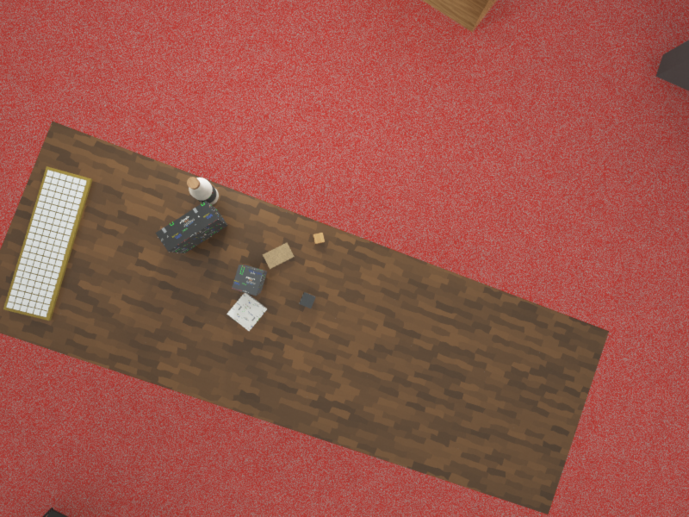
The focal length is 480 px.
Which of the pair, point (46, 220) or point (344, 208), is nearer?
point (46, 220)

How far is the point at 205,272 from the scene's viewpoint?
1455 millimetres

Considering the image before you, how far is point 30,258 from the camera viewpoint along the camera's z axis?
1.389 metres

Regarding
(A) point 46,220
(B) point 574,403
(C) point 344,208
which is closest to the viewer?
(A) point 46,220

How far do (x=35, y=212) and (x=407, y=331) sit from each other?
1.170 meters

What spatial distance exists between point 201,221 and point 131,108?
4.278ft

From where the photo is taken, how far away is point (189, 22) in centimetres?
227.6

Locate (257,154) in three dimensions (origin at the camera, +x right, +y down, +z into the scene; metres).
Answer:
(-0.422, -0.501, 2.300)

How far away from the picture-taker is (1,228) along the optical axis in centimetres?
217.1

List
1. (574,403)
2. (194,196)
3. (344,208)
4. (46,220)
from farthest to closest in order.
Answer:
(344,208), (574,403), (46,220), (194,196)

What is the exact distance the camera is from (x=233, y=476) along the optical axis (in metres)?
2.264

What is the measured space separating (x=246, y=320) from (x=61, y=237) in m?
0.590

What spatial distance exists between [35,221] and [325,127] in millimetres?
1358

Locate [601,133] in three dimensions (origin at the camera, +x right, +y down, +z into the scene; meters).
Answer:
(1.345, -0.651, 2.492)

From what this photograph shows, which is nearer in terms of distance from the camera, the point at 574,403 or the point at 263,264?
the point at 263,264

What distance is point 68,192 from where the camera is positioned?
140.0 centimetres

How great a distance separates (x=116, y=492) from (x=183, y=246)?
154.9 cm

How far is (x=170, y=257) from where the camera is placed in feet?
4.740

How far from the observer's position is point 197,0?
89.82 inches

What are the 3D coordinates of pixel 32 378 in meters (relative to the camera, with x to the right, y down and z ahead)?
(-1.426, 0.549, 2.175)

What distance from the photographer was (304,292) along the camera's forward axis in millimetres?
1451

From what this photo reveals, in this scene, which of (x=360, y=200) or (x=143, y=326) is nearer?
(x=143, y=326)

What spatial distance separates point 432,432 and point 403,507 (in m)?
1.066
